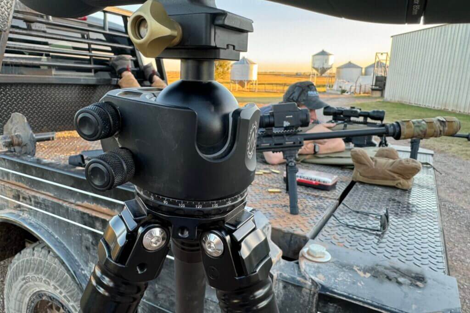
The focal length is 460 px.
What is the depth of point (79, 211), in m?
1.288
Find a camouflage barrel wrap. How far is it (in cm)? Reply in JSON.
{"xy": [429, 128], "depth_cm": 164.1}
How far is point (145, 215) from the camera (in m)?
0.884
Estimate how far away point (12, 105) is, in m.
1.775
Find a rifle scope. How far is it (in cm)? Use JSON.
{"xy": [354, 112], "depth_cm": 227.4}
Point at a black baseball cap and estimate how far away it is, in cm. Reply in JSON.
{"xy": [304, 95], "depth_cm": 222.9}
